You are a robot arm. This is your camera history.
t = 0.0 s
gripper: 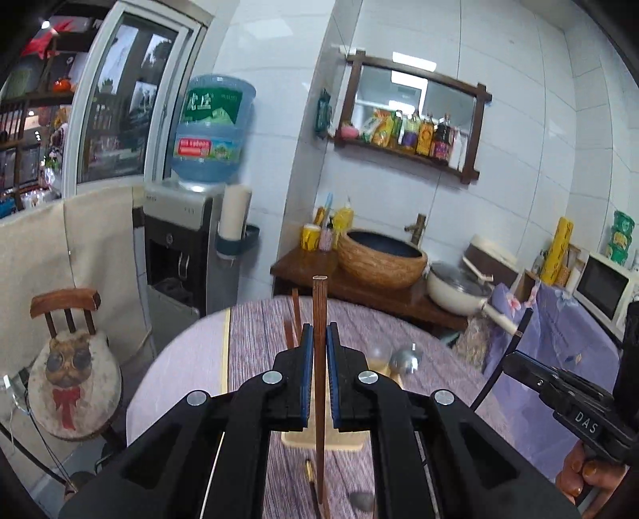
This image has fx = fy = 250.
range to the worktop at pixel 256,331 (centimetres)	54.0
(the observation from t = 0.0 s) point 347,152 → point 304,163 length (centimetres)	32.6
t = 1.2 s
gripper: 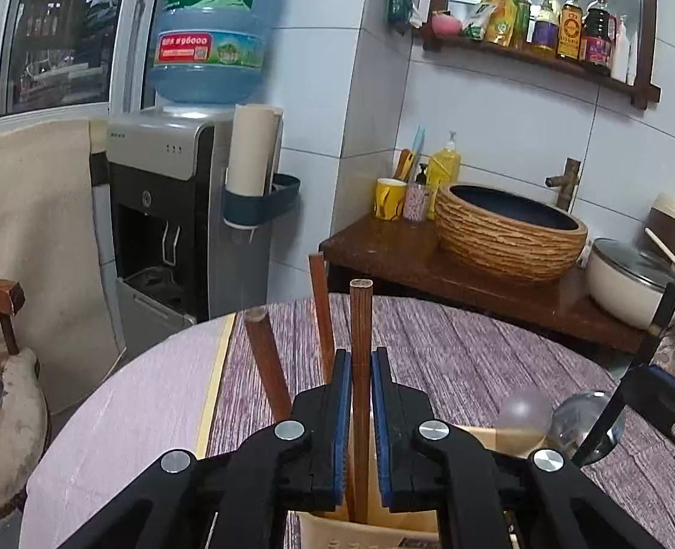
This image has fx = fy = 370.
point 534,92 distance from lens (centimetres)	86.5
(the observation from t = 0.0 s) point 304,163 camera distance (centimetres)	92.6
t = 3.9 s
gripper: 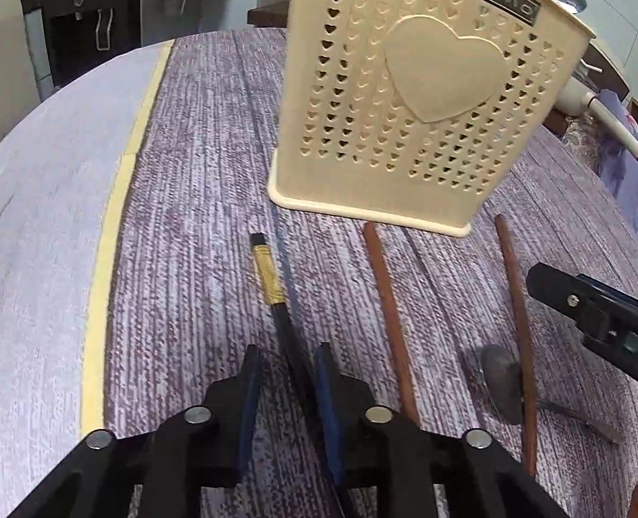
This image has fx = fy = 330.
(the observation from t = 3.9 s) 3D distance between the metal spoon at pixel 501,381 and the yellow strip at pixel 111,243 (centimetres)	21.2
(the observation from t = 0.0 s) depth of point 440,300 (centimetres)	82.7
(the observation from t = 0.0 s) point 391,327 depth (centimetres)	67.8
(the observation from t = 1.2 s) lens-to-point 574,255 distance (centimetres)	67.8
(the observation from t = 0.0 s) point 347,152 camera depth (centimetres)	113.0
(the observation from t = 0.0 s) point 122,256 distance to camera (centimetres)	69.4
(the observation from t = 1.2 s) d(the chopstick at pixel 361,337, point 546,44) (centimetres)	103.5
